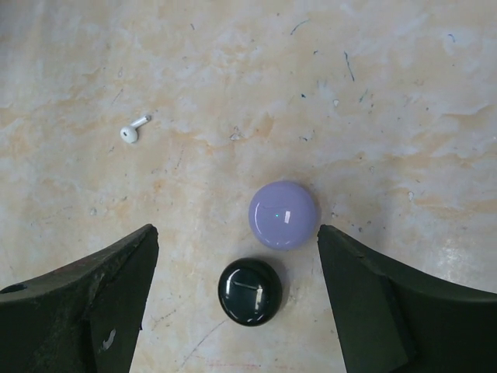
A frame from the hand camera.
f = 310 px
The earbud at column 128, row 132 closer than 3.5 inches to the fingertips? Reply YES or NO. NO
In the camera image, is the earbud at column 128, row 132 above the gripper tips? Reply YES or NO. YES
